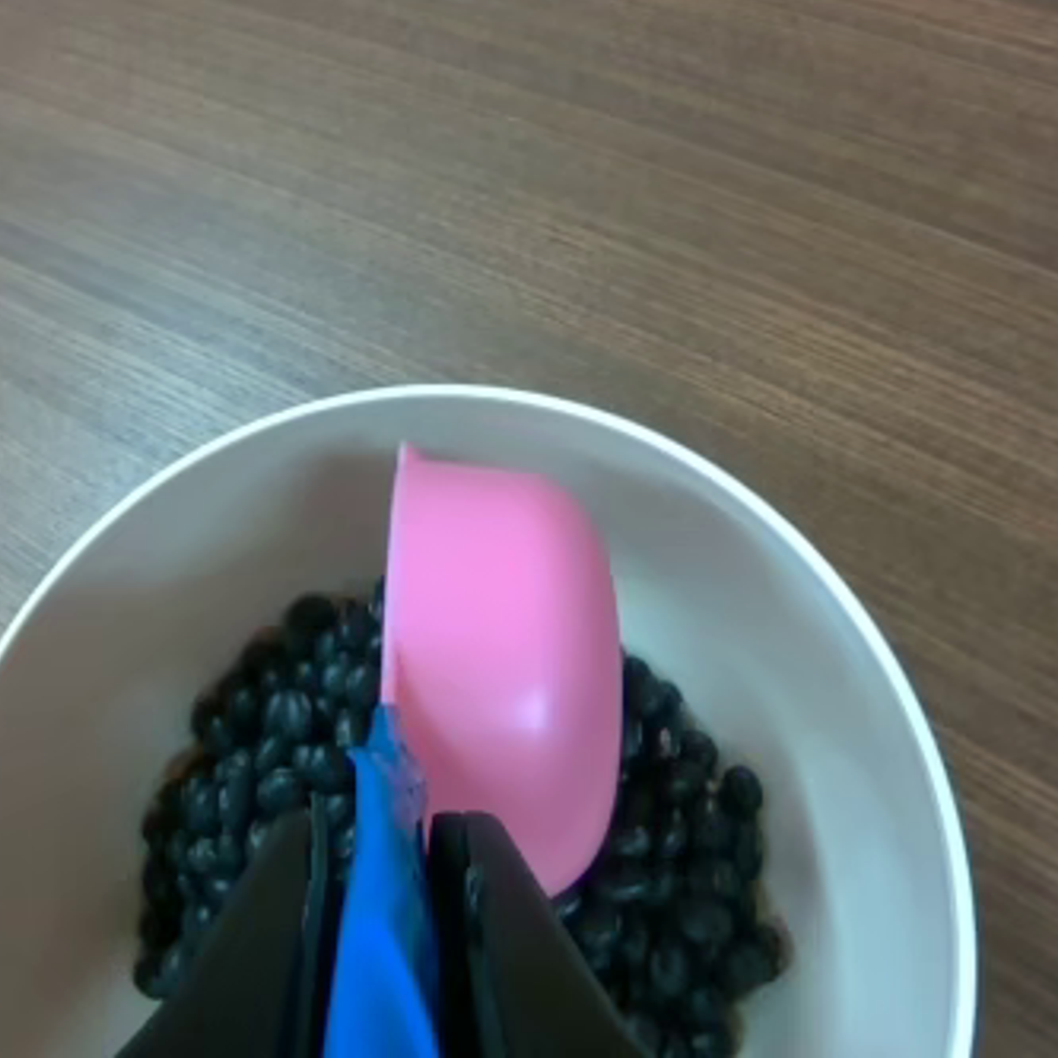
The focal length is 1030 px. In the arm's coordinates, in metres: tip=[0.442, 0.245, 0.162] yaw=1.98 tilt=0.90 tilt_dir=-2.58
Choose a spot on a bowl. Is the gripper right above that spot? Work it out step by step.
Bowl: pixel (249, 529)
Where the gripper would land: (531, 942)
Error right in the picture ≈ -0.049 m
Error up in the picture ≈ 0.077 m
Picture right, in the arm's axes = (cos(yaw), sin(yaw)) = (cos(1.98), sin(1.98)) = (-0.398, 0.917)
Picture up, in the arm's axes = (-sin(yaw), cos(yaw)) = (-0.917, -0.398)
Move = error right * picture right + error up * picture up = -0.049 * (-0.398, 0.917) + 0.077 * (-0.917, -0.398) = (-0.051, -0.076) m
New position = tip + move = (0.442, 0.245) + (-0.051, -0.076) = (0.391, 0.169) m
Distance to move = sqrt((-0.051)^2 + (-0.076)^2) = 0.092 m
Lined up (within 0.02 m)? 0.092 >= 0.02, so no
